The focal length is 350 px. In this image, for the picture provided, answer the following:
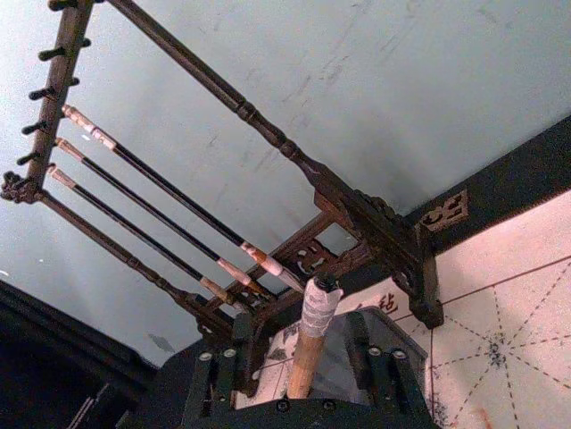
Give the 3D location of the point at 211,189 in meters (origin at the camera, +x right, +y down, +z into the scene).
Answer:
(-0.097, -0.034, 0.471)

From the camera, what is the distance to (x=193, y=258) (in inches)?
23.04

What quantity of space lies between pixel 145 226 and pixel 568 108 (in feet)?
1.798

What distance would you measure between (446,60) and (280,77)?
149mm

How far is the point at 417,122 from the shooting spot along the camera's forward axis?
334 millimetres

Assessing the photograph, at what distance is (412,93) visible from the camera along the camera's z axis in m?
0.318

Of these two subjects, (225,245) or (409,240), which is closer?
(409,240)

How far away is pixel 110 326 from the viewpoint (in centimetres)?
88.6

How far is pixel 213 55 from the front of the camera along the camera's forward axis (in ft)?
1.141

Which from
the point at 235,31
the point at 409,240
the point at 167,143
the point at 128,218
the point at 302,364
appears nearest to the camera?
the point at 302,364

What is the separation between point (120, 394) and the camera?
90.8 cm

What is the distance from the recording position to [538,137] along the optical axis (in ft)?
0.992

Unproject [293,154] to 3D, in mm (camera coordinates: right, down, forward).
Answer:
(8, -45, 260)

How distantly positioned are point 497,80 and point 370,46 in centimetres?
10.9

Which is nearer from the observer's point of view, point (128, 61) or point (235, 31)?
point (235, 31)

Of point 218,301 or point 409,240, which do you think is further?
point 218,301

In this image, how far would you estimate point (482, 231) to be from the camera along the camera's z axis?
28.0cm

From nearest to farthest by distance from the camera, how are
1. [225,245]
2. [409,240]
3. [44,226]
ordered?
[409,240], [225,245], [44,226]

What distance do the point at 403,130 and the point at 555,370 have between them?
232 mm

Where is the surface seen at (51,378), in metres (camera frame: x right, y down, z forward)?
(-0.573, 0.404, 0.860)

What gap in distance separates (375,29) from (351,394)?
278 mm

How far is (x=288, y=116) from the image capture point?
369mm

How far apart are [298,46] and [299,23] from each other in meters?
0.019
